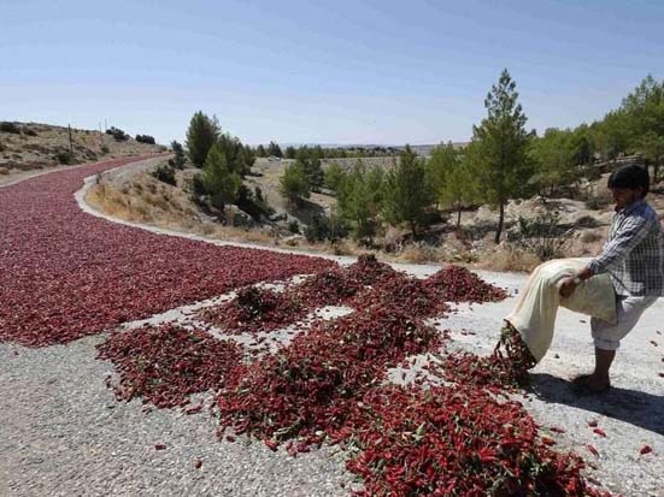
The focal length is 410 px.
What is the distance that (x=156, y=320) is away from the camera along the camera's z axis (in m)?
6.82

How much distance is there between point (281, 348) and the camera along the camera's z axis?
17.9 ft

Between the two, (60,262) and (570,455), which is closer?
(570,455)

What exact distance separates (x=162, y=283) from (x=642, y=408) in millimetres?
8241

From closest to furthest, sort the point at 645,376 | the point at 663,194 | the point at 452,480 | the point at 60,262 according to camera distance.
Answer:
the point at 452,480, the point at 645,376, the point at 60,262, the point at 663,194

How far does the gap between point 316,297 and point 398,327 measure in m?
2.25

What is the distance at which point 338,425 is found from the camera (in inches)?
152

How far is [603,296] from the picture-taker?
3733mm

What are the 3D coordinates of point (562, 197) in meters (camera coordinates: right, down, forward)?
(21.45, -4.72, 38.45)

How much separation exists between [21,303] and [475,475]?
8.27 metres

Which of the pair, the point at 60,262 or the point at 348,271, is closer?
the point at 348,271

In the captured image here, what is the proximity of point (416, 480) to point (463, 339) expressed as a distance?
3075 mm

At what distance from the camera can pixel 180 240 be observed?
44.3ft

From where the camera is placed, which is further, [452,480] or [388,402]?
[388,402]

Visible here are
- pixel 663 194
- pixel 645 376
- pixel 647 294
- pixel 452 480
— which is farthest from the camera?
pixel 663 194

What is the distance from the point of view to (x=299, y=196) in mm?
53308

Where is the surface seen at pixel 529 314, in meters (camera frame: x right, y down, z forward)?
(1.90, 0.64, 3.96)

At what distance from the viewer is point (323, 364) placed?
454 centimetres

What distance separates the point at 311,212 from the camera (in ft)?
175

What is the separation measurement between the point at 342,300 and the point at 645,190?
484cm

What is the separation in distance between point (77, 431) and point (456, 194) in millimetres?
33092

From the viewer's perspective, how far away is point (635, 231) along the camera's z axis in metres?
3.53

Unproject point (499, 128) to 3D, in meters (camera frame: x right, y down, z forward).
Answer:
(10.69, -7.71, 26.24)
